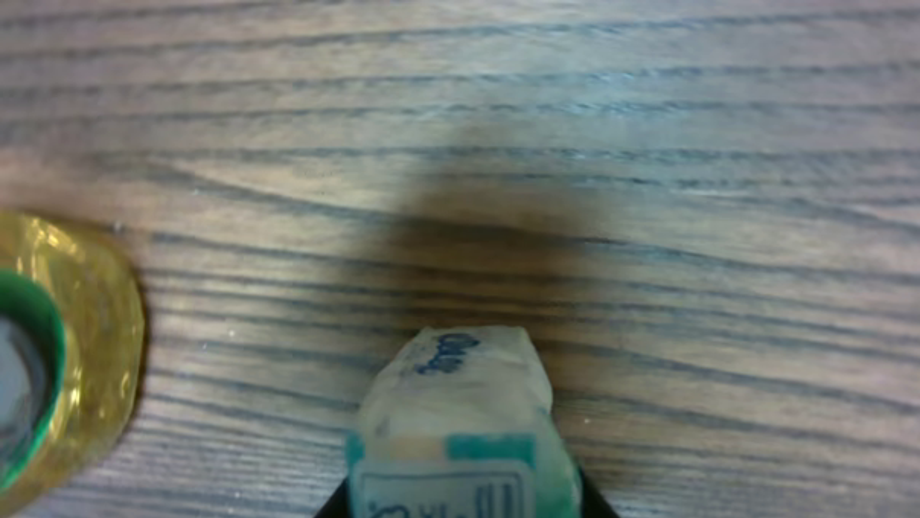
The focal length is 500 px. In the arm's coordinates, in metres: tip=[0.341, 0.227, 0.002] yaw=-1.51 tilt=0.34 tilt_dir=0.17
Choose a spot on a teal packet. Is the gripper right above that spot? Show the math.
Teal packet: at (465, 482)
Going straight down, the gripper lands at: (484, 433)
Gap right in the picture ≈ 0.000 m
Gap up in the picture ≈ 0.013 m (measured parallel to the ground, though from here the point appears below the landing spot)
Picture right, in the arm's axes = (cos(yaw), sin(yaw)) = (cos(-1.51), sin(-1.51)) = (0.061, -0.998)
Picture up, in the arm's axes = (-sin(yaw), cos(yaw)) = (0.998, 0.061)
Move = gap right × picture right + gap up × picture up = 0.000 × (0.061, -0.998) + 0.013 × (0.998, 0.061) = (0.013, 0.001) m
Goal = tip + move = (0.341, 0.227) + (0.013, 0.001) = (0.354, 0.228) m
Length of the move = √(0.013² + 0.001²) = 0.013 m
Lined up (within 0.02 m)? 0.013 < 0.02, so yes
